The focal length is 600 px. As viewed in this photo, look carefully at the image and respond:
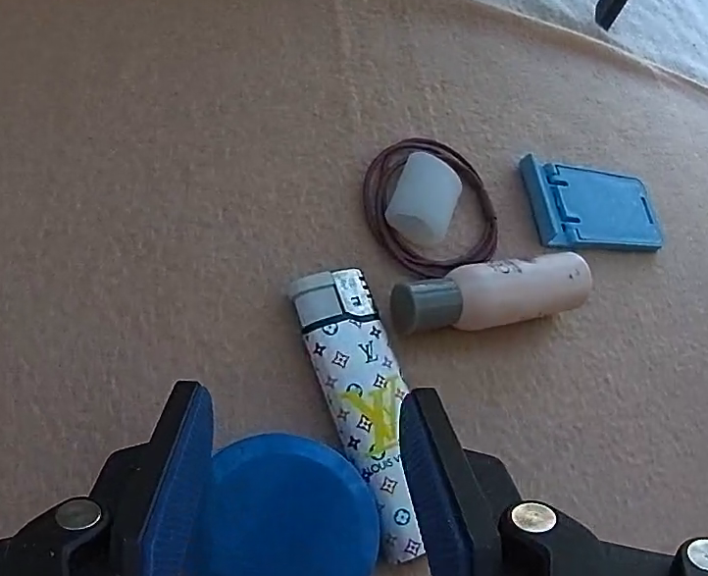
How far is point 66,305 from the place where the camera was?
0.143m

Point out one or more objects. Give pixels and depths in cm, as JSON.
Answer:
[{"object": "patterned lighter", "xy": [360, 395], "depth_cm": 15.5}, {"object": "round blue lid", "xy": [285, 532], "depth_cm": 13.1}, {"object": "pink mat", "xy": [7, 210], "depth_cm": 14.5}]

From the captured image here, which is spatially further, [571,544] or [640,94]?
[640,94]

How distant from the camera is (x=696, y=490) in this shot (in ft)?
0.676

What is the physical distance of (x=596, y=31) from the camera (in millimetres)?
312

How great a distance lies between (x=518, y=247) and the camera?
0.213m

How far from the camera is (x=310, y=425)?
157mm

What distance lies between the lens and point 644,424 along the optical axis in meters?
0.206

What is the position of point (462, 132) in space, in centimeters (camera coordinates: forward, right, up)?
(22.5, 4.2, 5.9)

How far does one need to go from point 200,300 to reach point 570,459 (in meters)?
0.128

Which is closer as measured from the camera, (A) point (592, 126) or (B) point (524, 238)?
(B) point (524, 238)

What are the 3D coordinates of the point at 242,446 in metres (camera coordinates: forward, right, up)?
(0.136, -0.025, -0.037)

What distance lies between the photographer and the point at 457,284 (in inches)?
6.93

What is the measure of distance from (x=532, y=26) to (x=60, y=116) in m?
0.229

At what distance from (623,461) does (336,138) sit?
15.3 centimetres

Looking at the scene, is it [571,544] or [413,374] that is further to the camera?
[413,374]

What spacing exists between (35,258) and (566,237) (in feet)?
0.605

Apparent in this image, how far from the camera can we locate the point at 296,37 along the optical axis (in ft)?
0.694
